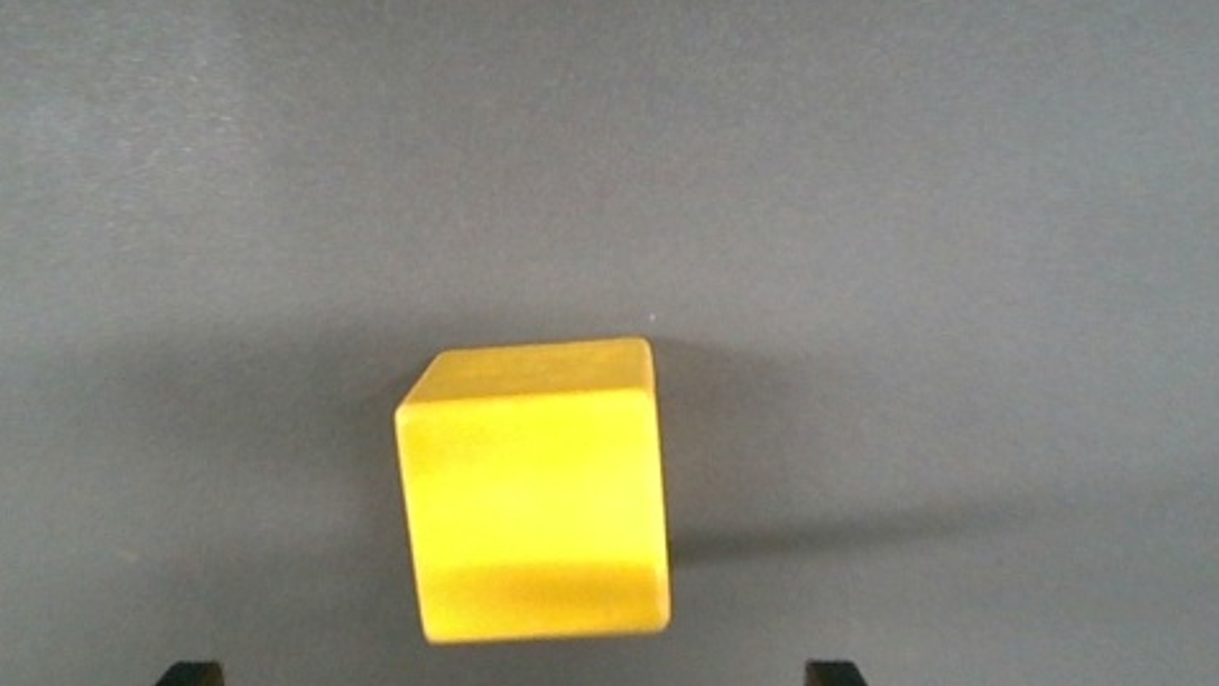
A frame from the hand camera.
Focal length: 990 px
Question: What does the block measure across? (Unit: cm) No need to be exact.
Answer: 5 cm

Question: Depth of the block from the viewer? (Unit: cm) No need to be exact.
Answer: 18 cm

